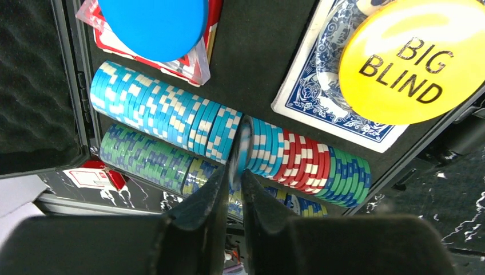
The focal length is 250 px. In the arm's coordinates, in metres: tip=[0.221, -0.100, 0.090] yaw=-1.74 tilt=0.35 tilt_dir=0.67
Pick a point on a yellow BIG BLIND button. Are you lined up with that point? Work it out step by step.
Yellow BIG BLIND button: pixel (411, 69)
Spot straight below the gripper: (234, 169)
Offset right in the picture ≈ 0.069 m
Offset up in the picture ≈ 0.071 m
Picture right, in the arm's axes = (cos(yaw), sin(yaw)) = (cos(-1.74), sin(-1.74)) = (-0.168, -0.986)
Picture up, in the arm's axes = (-sin(yaw), cos(yaw)) = (0.986, -0.168)
Move = offset right × picture right + offset up × picture up = 0.069 × (-0.168, -0.986) + 0.071 × (0.986, -0.168) = (0.058, -0.080) m
Goal = tip + move = (0.221, -0.100) + (0.058, -0.080) = (0.279, -0.180) m
Length of the move = √(0.058² + (-0.080)²) = 0.099 m
Lined up (within 0.02 m)? 0.099 ≥ 0.02, so no
